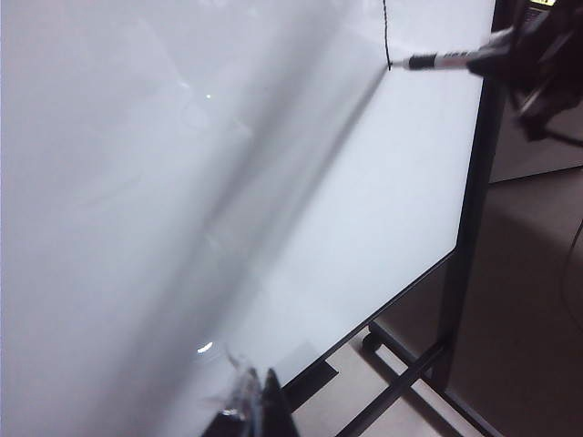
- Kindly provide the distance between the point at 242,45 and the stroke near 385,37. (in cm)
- About 15.5 centimeters
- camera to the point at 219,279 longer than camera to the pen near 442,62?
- Yes
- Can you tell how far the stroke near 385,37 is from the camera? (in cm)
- About 39.1 centimeters
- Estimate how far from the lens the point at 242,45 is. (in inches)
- About 12.1 inches
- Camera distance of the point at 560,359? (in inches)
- About 49.5 inches
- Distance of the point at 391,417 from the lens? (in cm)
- About 121.2 centimeters
